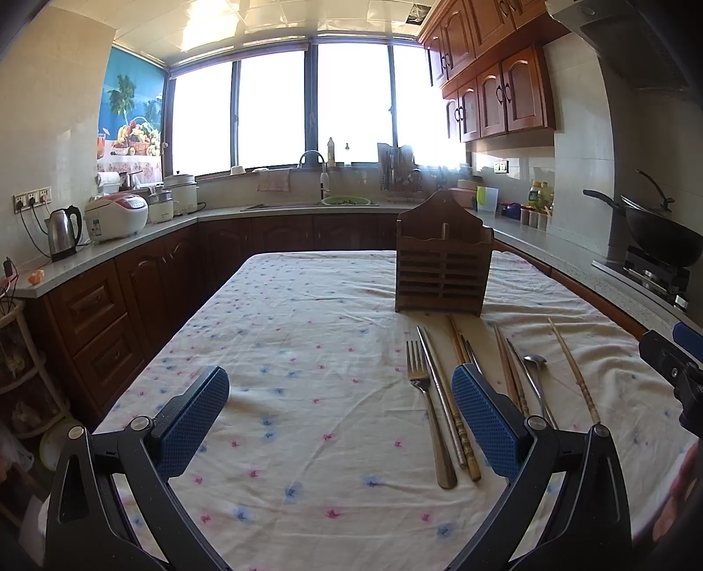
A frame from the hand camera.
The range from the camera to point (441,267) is 37 centimetres.
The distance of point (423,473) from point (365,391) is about 11 centimetres.
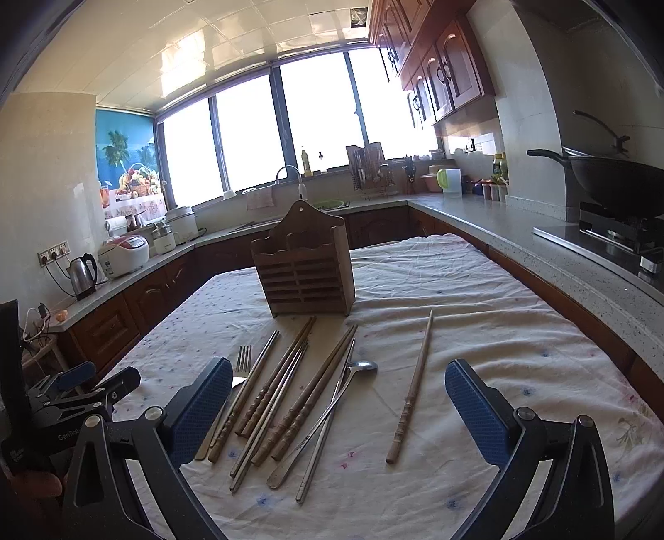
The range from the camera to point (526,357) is 22 centimetres.
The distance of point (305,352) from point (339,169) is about 185 centimetres.
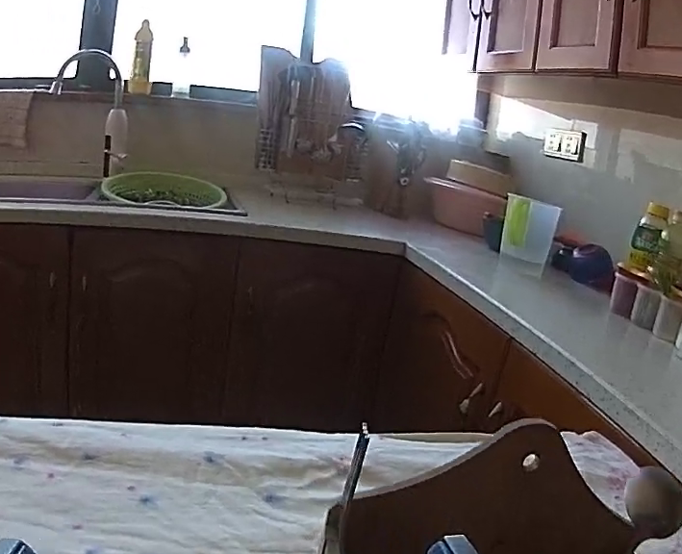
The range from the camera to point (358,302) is 133 centimetres.
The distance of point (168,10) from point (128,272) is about 101 centimetres.
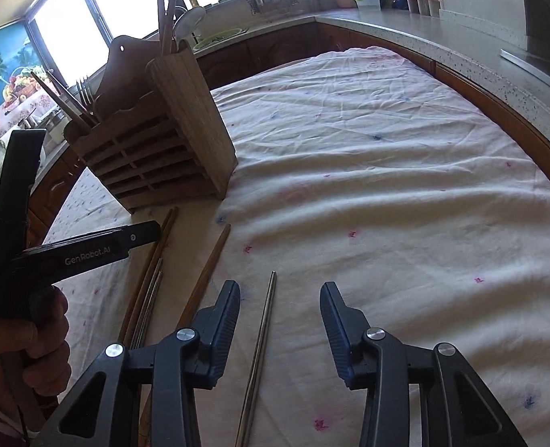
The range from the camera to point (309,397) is 10 centimetres.
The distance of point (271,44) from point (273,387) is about 129 centimetres.
